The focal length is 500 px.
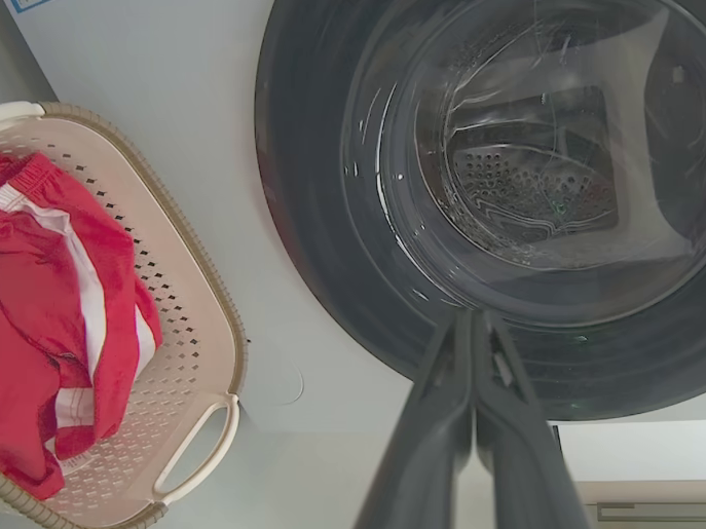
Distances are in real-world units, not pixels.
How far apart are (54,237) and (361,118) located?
242 mm

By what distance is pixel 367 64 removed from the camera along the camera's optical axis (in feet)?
1.21

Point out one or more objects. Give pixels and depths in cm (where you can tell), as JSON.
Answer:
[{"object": "washing machine", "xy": [163, 80], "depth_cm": 41.6}, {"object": "red clothes", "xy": [21, 307]}]

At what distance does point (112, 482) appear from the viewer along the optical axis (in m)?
0.43

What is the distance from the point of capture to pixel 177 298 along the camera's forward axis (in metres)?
0.47

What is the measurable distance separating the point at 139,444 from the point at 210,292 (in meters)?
0.14

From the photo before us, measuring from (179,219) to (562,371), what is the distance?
1.140ft

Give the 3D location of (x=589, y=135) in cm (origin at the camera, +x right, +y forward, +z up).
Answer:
(19.1, 37.8, 10.6)

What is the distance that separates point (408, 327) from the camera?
0.44 meters

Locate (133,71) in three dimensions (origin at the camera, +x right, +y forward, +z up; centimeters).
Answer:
(-16.3, 41.9, 14.6)

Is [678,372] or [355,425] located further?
[355,425]

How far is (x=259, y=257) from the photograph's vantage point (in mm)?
471

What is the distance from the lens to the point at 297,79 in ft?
1.18

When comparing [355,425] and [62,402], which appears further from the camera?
[355,425]

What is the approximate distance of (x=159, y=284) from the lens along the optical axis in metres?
0.46

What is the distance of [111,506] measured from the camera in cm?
40.8

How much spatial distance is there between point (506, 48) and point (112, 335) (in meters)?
0.37
